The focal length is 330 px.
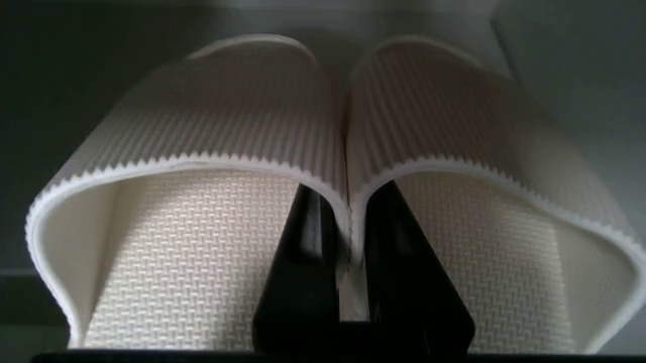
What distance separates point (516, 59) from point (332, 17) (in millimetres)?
142

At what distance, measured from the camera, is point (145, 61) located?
0.757ft

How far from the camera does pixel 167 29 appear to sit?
25.0 cm

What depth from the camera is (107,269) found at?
0.13 m

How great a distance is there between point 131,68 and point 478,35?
263mm

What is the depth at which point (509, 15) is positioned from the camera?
0.25m

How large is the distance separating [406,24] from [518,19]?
0.263 feet

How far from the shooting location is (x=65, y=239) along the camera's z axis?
0.386 ft

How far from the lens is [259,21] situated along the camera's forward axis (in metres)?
0.26

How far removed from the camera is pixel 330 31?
259 millimetres

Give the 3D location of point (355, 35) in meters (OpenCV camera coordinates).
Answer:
(0.028, -0.113, 0.258)

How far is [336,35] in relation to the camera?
0.26 m

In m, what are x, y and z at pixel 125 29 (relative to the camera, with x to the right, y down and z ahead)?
(-0.145, -0.113, 0.246)

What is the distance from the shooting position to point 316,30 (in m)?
0.26

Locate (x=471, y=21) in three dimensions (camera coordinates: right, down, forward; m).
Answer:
(0.126, -0.132, 0.274)

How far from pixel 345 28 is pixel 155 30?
14.5 cm
